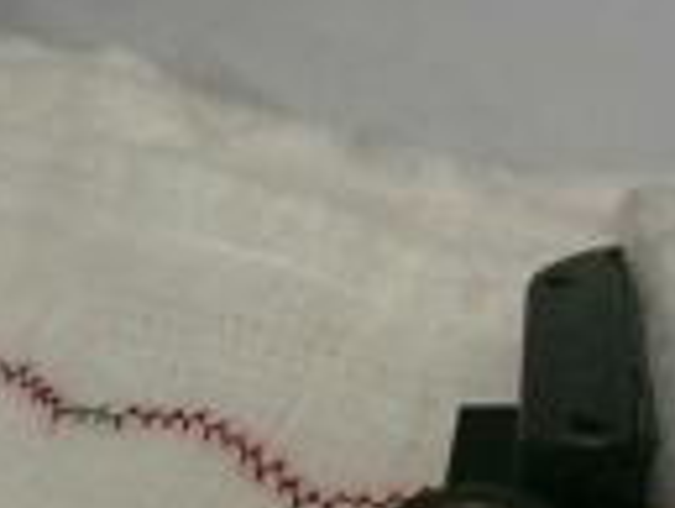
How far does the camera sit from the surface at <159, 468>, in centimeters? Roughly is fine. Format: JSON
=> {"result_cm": 11}
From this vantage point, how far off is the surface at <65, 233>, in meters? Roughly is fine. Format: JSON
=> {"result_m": 0.14}
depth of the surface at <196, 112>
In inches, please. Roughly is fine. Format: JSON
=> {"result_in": 6}
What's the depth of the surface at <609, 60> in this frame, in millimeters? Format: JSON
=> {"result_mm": 149}
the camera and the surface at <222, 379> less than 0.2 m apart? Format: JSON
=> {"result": true}
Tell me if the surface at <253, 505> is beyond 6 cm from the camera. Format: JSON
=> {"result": true}
